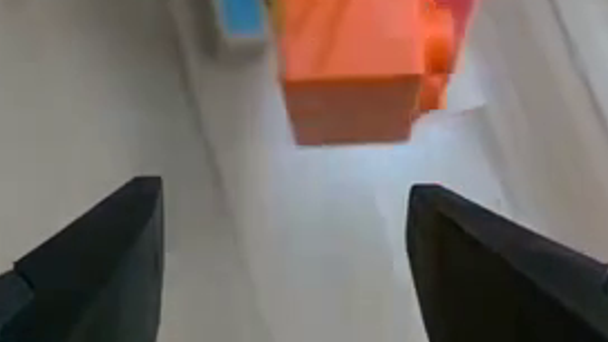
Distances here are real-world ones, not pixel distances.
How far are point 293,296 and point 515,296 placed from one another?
0.482ft

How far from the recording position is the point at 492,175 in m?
0.23

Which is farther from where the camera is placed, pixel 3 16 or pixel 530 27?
pixel 530 27

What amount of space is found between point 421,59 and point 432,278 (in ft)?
0.10

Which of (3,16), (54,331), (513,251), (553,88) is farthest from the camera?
(553,88)

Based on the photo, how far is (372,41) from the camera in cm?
9.5

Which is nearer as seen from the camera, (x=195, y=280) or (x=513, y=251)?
(x=513, y=251)

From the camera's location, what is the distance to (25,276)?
0.235ft

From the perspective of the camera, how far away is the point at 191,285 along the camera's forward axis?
0.718 ft

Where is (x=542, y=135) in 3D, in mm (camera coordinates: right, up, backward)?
(74, 12, -238)

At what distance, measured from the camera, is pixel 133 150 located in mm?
220

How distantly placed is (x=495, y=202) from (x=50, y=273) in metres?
0.18

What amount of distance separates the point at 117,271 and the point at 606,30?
0.703ft

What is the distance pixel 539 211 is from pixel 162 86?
0.12 metres

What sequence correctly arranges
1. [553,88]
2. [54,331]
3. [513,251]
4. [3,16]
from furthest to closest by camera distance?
[553,88], [3,16], [513,251], [54,331]

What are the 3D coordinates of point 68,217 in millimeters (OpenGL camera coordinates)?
(-71, -14, -215)

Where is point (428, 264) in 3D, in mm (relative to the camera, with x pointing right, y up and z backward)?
(16, -12, -102)

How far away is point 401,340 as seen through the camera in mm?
226

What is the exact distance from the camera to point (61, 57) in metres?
0.22

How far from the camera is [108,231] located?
8.5 centimetres

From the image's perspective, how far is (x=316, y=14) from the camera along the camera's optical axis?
0.315ft

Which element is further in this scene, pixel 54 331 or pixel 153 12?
pixel 153 12

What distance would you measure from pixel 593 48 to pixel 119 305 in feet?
0.69
